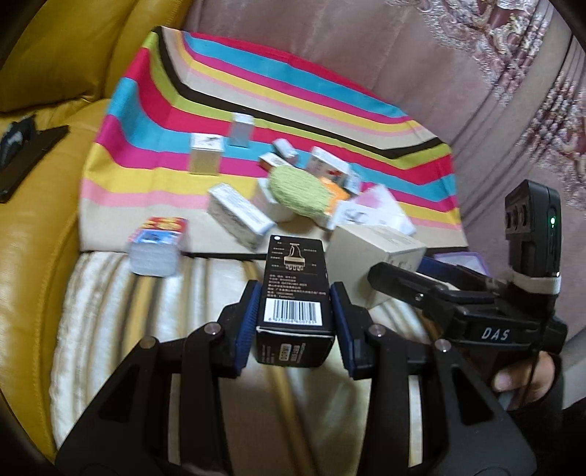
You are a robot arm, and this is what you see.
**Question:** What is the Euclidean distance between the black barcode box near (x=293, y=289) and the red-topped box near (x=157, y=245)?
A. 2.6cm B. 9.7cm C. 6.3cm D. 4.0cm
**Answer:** B. 9.7cm

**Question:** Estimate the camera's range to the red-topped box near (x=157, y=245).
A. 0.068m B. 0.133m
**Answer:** B. 0.133m

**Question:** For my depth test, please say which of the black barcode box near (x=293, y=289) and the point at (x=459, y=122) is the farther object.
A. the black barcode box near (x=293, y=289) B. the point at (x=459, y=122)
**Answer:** B. the point at (x=459, y=122)

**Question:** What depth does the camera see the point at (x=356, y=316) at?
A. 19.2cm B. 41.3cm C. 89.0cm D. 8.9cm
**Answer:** D. 8.9cm

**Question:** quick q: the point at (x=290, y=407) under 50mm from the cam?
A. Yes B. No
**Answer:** B. No

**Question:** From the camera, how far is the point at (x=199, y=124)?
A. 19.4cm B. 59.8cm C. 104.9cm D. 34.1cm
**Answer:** D. 34.1cm

